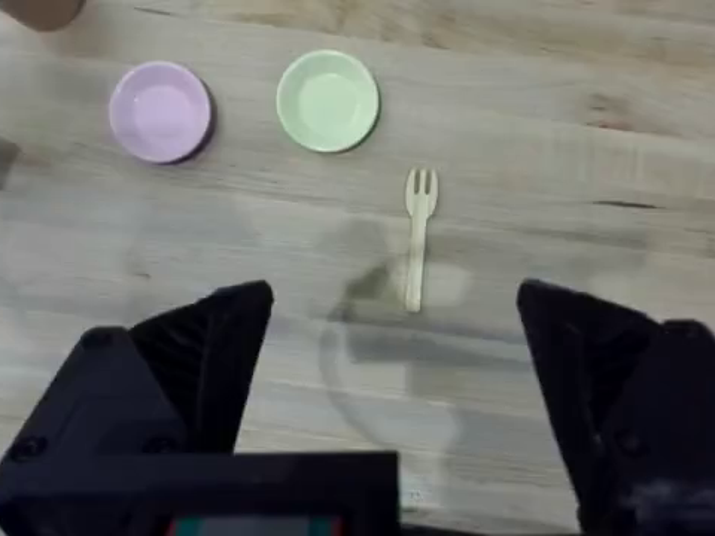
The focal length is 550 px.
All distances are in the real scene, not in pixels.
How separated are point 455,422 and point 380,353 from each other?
0.265 ft

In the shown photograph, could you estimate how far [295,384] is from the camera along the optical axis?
0.440 metres

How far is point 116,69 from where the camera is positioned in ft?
1.463

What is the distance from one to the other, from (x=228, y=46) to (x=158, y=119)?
3.16 inches

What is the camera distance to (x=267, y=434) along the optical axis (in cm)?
44.3

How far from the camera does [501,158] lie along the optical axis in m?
0.425

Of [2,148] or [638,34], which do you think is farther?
[2,148]

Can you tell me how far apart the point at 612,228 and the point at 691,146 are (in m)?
0.090

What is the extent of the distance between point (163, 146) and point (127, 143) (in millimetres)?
27

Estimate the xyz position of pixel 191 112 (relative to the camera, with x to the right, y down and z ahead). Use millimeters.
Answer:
(-130, -122, 435)

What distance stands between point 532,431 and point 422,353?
0.352 feet

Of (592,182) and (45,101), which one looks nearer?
(592,182)

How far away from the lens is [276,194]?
439 mm

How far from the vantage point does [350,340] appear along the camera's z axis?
1.432ft

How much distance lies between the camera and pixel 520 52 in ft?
1.385

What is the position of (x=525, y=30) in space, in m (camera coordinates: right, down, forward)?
(0.133, -0.189, 0.422)

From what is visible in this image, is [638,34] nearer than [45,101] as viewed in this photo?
Yes

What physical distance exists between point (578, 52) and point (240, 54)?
0.269 m

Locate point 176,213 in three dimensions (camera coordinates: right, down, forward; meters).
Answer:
(-0.144, -0.044, 0.445)

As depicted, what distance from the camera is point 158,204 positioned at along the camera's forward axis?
445 millimetres

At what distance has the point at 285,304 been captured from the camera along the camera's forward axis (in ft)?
1.442
